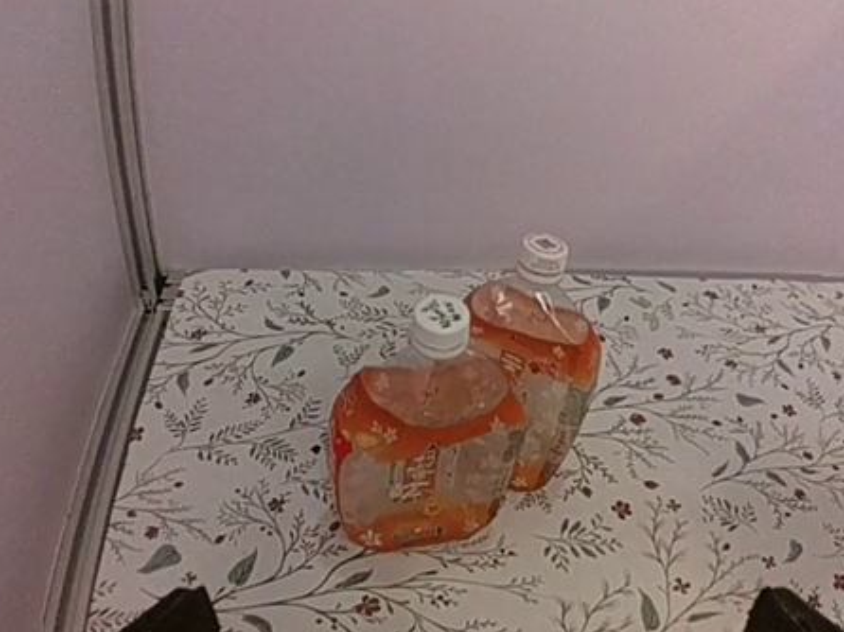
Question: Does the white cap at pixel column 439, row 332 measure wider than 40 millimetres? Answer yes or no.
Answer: no

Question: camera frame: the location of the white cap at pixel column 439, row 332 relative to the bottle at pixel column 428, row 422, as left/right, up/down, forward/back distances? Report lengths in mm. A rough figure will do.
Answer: 8 to the right; 51 up; 24 back

